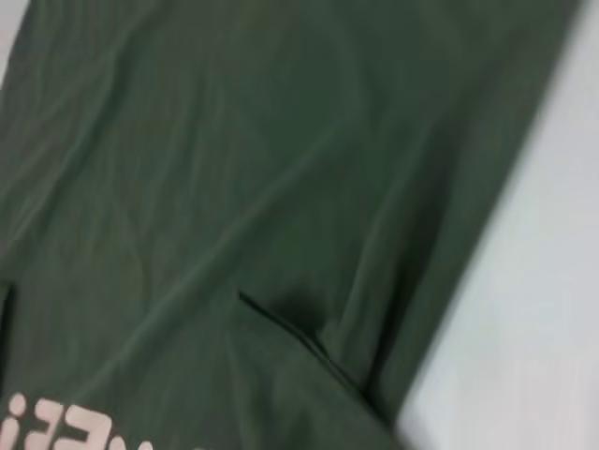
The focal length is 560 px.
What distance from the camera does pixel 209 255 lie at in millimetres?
345

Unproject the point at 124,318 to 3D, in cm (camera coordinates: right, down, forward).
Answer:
(-11.5, 5.8, 36.4)

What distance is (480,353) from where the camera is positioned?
251 millimetres

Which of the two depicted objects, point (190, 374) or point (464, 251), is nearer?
point (464, 251)

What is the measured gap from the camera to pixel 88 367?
36.5cm

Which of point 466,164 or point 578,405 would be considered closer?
point 578,405

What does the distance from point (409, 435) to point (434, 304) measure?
60 millimetres

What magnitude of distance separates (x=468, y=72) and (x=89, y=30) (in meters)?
0.339

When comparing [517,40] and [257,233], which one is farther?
[257,233]

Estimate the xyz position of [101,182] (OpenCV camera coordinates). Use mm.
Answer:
(-149, -33, 418)

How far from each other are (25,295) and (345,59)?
28.5 cm

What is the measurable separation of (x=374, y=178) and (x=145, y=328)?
169mm

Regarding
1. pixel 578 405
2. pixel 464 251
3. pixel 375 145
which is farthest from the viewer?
pixel 375 145

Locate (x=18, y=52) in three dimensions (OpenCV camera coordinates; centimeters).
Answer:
(-26.7, -16.2, 53.4)

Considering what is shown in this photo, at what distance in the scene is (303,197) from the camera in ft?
1.061

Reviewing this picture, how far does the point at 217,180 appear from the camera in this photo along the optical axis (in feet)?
1.183

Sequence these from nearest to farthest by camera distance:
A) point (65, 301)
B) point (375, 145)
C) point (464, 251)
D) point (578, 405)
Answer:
1. point (578, 405)
2. point (464, 251)
3. point (375, 145)
4. point (65, 301)

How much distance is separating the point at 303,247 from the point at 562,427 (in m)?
0.150

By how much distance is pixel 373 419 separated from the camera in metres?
0.265

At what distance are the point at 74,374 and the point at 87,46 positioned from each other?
0.272 m

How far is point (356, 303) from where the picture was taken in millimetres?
287

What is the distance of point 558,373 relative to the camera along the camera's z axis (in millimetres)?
236

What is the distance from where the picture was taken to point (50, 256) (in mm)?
421
